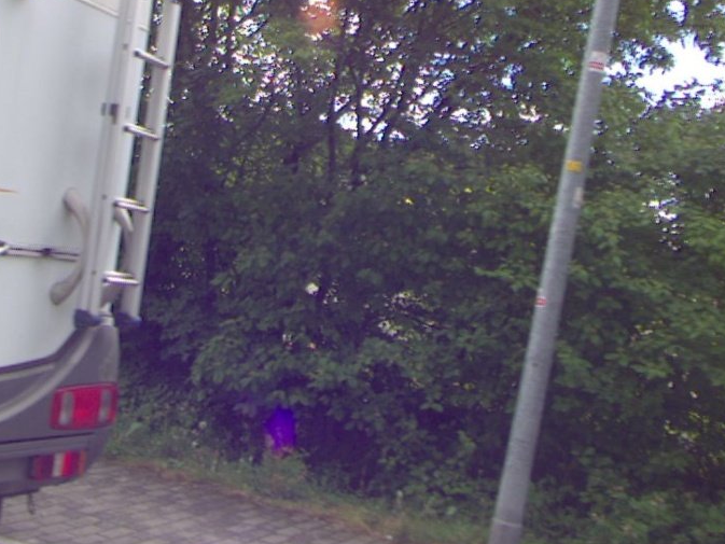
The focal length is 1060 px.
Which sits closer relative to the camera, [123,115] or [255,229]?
[123,115]

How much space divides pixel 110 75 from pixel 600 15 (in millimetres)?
2597

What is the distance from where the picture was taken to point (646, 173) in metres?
7.73

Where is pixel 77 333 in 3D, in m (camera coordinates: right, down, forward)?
(-1.10, 0.23, 4.02)

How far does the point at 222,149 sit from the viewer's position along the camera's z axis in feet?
30.5

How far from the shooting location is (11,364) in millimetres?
3778

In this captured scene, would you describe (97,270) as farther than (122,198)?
No

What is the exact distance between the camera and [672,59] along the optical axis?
1101 centimetres

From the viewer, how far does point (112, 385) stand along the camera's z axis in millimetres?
4195

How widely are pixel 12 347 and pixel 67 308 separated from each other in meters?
0.32

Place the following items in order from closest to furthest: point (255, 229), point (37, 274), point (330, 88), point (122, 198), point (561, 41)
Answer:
point (37, 274) < point (122, 198) < point (255, 229) < point (561, 41) < point (330, 88)

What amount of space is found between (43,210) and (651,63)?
8.70 meters

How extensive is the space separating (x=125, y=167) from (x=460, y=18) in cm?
374

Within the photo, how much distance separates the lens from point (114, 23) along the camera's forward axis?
4091mm

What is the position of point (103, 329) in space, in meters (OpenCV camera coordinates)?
(-1.00, 0.21, 4.04)

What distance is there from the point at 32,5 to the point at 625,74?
7.28m

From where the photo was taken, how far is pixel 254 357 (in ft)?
27.5

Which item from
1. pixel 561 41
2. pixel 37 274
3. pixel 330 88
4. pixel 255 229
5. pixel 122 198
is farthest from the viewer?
pixel 330 88

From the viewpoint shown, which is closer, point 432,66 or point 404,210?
point 432,66

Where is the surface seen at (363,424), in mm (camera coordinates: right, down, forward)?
(-9, 1053, 7678)

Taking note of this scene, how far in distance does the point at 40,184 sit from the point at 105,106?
1.50ft

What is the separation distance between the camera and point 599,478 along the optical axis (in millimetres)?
7124

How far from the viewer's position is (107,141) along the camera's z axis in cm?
391
